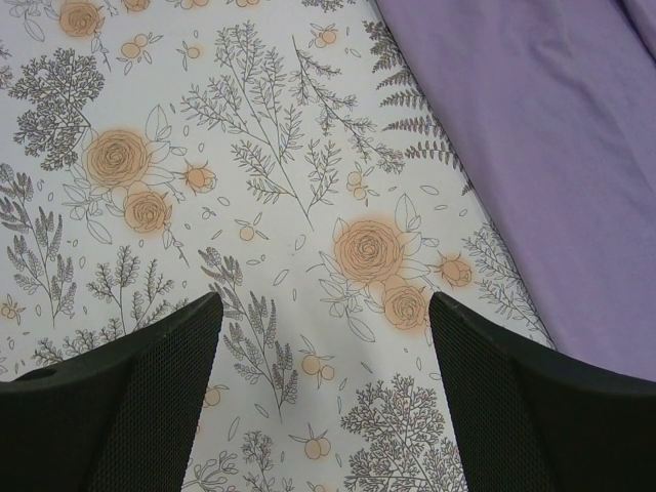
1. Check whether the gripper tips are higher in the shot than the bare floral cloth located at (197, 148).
no
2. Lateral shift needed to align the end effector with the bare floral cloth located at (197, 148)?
84 millimetres left
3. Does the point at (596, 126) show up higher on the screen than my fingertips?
yes
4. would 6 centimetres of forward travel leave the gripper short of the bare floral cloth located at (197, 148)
yes
